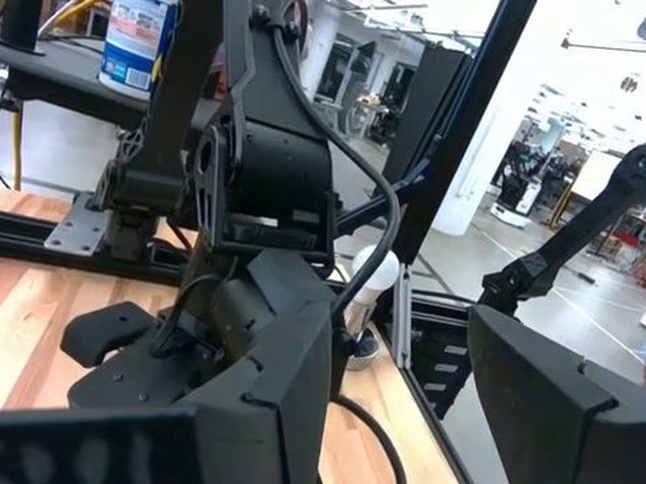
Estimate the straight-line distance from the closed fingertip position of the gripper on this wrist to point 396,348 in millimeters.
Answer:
517

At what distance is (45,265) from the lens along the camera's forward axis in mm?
529

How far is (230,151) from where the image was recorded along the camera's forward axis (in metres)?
0.239

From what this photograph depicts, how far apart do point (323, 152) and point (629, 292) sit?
6102 mm

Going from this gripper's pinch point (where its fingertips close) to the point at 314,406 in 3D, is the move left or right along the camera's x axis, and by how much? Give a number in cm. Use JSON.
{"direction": "left", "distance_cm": 2.3}

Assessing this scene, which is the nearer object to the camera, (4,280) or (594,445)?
(594,445)

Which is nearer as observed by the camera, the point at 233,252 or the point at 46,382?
the point at 233,252

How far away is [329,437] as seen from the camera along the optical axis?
43.2cm

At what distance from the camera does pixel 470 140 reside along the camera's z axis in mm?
570

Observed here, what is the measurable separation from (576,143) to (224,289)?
533.7 centimetres

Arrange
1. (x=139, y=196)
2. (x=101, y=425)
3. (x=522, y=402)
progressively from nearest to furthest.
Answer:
(x=101, y=425)
(x=522, y=402)
(x=139, y=196)

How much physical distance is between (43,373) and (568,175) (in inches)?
209.37

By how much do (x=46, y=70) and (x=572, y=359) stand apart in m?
0.909

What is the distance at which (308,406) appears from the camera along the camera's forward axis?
7.9cm

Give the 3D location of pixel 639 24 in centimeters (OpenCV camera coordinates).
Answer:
(301.9, -207.8, 385.3)

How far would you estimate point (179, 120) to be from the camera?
0.480m

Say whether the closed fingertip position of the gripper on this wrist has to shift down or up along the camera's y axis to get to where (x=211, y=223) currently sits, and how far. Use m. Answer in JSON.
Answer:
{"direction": "up", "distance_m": 0.029}

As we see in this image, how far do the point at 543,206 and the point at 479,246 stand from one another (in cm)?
122.8

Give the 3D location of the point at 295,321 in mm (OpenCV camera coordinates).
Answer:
(-6, 17, 94)

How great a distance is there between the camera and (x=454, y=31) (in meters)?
4.290

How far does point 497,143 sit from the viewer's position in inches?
157.67

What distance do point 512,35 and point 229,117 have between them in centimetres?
44.0

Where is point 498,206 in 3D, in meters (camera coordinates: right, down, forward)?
(2.173, -0.442, 5.199)

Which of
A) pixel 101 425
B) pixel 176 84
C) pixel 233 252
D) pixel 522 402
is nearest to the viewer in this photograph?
pixel 101 425

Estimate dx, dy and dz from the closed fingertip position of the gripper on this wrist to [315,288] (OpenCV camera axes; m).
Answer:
(-0.024, 0.003, 0.109)

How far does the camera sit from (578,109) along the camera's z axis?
177.89 inches

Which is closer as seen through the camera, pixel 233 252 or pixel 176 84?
pixel 233 252
